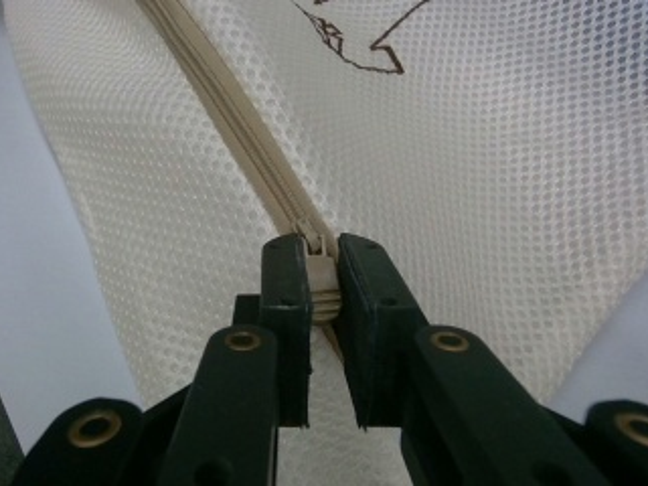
**Question:** What's the distance from my viewpoint to the closed zipper seen at column 227, row 122?
1. 7 cm
2. 12 cm
**Answer:** 2

**Question:** How far away from the viewer does pixel column 45, row 163 sit?
1. 18 cm
2. 34 cm
3. 9 cm
**Answer:** 1

**Question:** Depth estimate for pixel column 545, row 57, please.
1. 35 cm
2. 19 cm
**Answer:** 2

**Question:** Pixel column 602, row 286 vs pixel column 233, row 365: is the first one farther from the camera?
1. No
2. Yes
**Answer:** 2

**Question:** What's the range from the camera to pixel column 19, row 432?
1. 9 cm
2. 14 cm
3. 21 cm
4. 6 cm
**Answer:** 2

